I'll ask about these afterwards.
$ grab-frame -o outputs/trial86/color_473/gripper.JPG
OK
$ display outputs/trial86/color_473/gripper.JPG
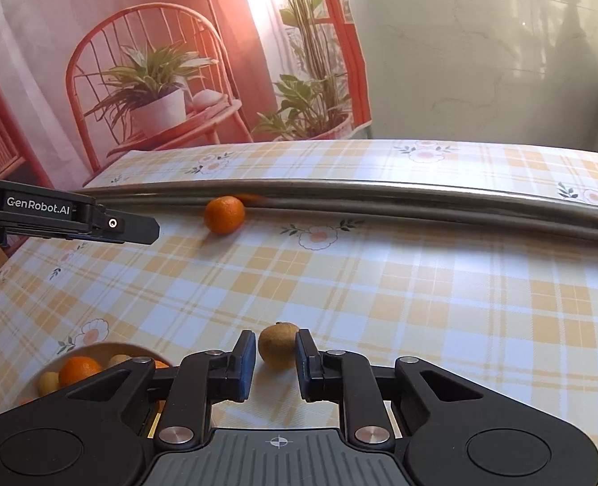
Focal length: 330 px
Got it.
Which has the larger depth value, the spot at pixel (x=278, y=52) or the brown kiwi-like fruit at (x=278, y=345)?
the spot at pixel (x=278, y=52)
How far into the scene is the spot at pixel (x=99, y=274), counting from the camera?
11.7 in
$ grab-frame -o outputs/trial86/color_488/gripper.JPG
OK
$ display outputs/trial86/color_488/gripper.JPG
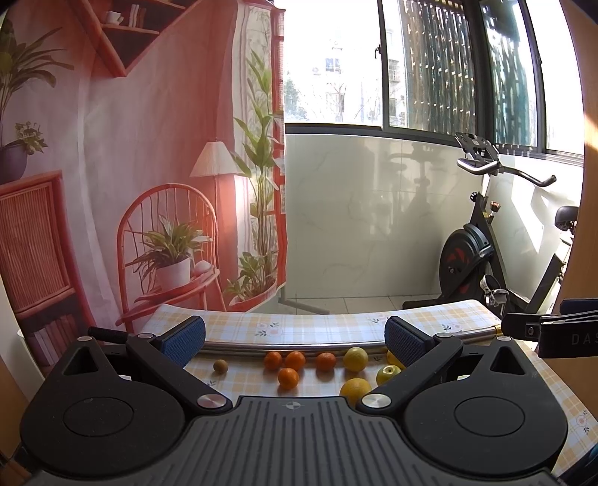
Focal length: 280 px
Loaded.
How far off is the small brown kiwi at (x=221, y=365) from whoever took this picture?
18.7 in
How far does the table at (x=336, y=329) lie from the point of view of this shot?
24.4 in
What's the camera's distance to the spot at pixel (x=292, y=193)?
58.9 in
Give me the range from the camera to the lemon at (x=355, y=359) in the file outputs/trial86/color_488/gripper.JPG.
18.6 in
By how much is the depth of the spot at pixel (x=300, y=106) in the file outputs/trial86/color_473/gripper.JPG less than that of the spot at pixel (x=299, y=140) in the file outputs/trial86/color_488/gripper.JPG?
17.9 in
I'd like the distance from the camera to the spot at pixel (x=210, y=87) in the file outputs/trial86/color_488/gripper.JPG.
32.0 in
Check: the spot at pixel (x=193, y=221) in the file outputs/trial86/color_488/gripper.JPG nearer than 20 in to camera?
nope
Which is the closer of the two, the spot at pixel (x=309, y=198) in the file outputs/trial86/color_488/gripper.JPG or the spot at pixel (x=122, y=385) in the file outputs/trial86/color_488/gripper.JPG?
the spot at pixel (x=122, y=385) in the file outputs/trial86/color_488/gripper.JPG
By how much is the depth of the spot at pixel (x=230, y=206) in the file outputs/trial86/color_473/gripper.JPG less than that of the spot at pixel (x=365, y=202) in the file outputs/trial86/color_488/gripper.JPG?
49.3 in
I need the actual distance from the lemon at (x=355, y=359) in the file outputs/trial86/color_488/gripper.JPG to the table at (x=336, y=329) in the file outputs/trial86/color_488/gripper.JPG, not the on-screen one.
5.9 in
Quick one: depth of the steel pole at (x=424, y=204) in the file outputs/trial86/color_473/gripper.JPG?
9.4 in
